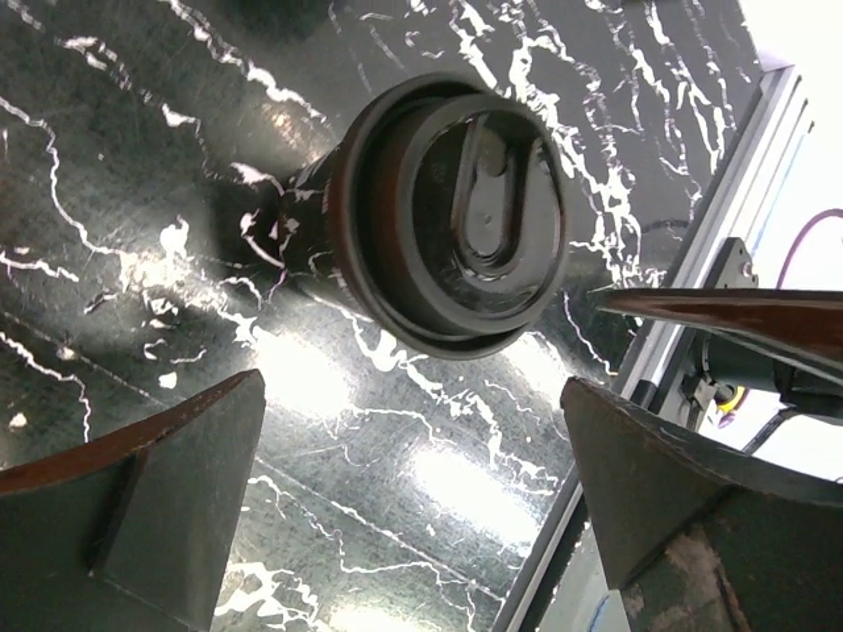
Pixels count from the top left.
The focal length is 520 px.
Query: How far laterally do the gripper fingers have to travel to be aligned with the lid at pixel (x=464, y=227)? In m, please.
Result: 0.014 metres right
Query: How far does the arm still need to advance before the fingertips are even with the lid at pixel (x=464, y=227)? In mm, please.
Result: 36 millimetres
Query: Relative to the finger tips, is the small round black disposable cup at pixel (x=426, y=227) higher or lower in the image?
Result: higher
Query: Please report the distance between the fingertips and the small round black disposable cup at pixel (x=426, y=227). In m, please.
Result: 0.046 metres
